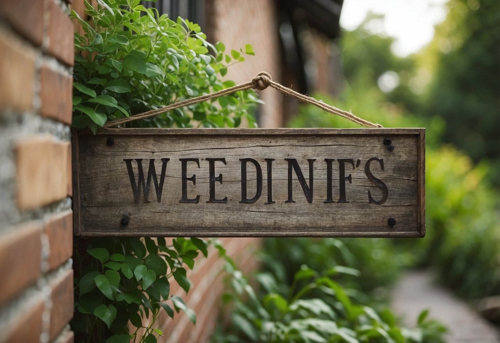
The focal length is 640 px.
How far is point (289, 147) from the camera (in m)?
0.818
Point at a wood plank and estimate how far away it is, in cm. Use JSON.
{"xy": [228, 193], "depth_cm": 81.7}
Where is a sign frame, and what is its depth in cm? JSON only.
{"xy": [224, 135], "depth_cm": 81.4}
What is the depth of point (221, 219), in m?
0.815
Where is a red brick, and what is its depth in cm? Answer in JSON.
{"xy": [42, 171], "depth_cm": 64.4}
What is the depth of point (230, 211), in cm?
81.6
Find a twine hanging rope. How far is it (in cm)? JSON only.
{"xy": [248, 85], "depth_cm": 86.5}
